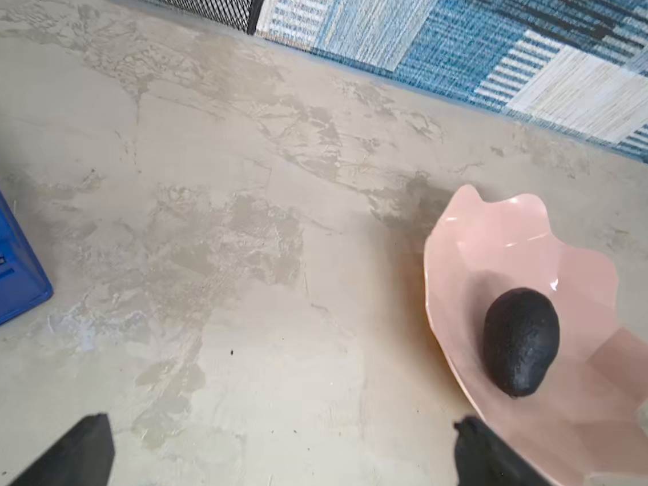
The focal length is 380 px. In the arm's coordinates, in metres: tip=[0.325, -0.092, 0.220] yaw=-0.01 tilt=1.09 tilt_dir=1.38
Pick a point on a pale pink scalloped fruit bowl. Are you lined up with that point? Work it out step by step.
Pale pink scalloped fruit bowl: pixel (494, 249)
Going straight down, the gripper lands at: (187, 474)
Offset right in the image ≈ 0.300 m
Offset up in the image ≈ 0.197 m
Image right, in the arm's axes = (cos(yaw), sin(yaw)) = (cos(-0.01), sin(-0.01)) = (1.000, -0.010)
Image up, in the arm's axes = (-sin(yaw), cos(yaw)) = (0.010, 1.000)
Move = offset right × image right + offset up × image up = 0.300 × (1.000, -0.010) + 0.197 × (0.010, 1.000) = (0.302, 0.194) m
New position = tip + move = (0.325, -0.092) + (0.302, 0.194) = (0.627, 0.102) m
Length of the move = √(0.302² + 0.194²) = 0.359 m
Lined up (within 0.02 m)? 0.359 ≥ 0.02, so no
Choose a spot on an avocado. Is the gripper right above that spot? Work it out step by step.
Avocado: pixel (520, 318)
Going straight down, the gripper lands at: (187, 474)
Offset right in the image ≈ 0.266 m
Offset up in the image ≈ 0.108 m
Image right, in the arm's axes = (cos(yaw), sin(yaw)) = (cos(-0.01), sin(-0.01)) = (1.000, -0.010)
Image up, in the arm's axes = (-sin(yaw), cos(yaw)) = (0.010, 1.000)
Move = offset right × image right + offset up × image up = 0.266 × (1.000, -0.010) + 0.108 × (0.010, 1.000) = (0.267, 0.105) m
New position = tip + move = (0.325, -0.092) + (0.267, 0.105) = (0.592, 0.013) m
Length of the move = √(0.267² + 0.105²) = 0.287 m
Lined up (within 0.02 m)? 0.287 ≥ 0.02, so no
